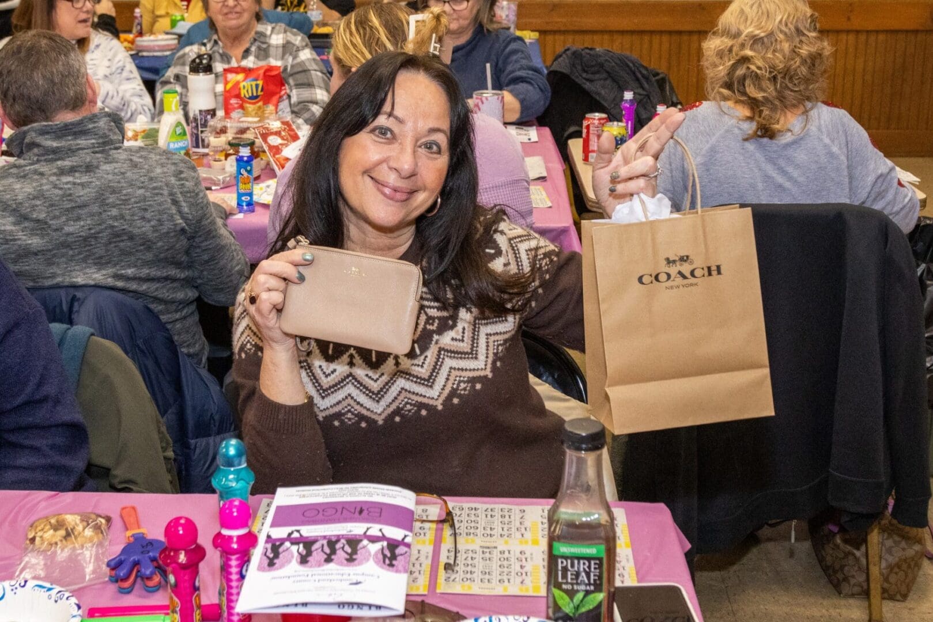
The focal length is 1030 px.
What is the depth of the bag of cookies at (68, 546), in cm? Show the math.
Edges: (15, 572), (108, 571)
Real size: about 11.6 cm
Apparent size = sqrt((108 - 15)^2 + (572 - 571)^2) = 93 px
Depth = focal length * real size / apparent size = 1030 * 11.6 / 93 = 128.5 cm
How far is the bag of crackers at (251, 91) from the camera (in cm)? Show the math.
Edges: (223, 91), (286, 91)
Real size: about 22.1 cm
Apparent size = 286 - 223 = 63 px
Depth = focal length * real size / apparent size = 1030 * 22.1 / 63 = 361.3 cm
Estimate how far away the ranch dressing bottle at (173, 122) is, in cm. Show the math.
Edges: (174, 89), (174, 152)
Real size: about 19.8 cm
Apparent size = 152 - 89 = 63 px
Depth = focal length * real size / apparent size = 1030 * 19.8 / 63 = 323.7 cm
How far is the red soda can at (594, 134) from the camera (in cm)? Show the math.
Edges: (601, 112), (584, 162)
Real size: about 16.9 cm
Apparent size = sqrt((601 - 584)^2 + (162 - 112)^2) = 53 px
Depth = focal length * real size / apparent size = 1030 * 16.9 / 53 = 328.4 cm
